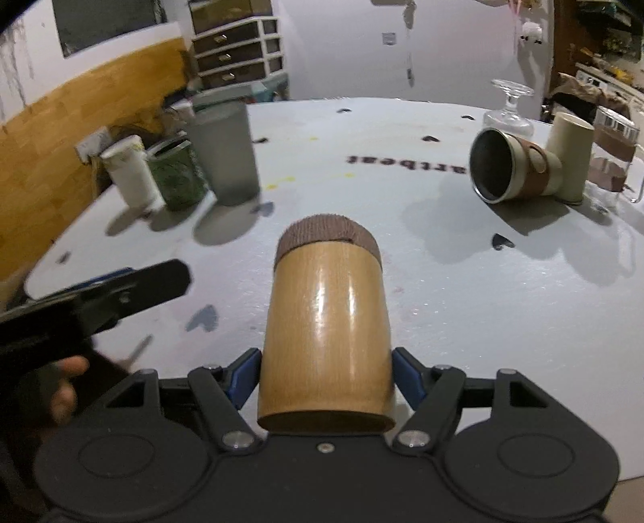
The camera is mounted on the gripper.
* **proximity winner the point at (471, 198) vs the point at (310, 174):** the point at (471, 198)
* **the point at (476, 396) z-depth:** 8.1 cm
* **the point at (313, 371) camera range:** 10.2 cm
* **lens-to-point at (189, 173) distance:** 33.7 cm
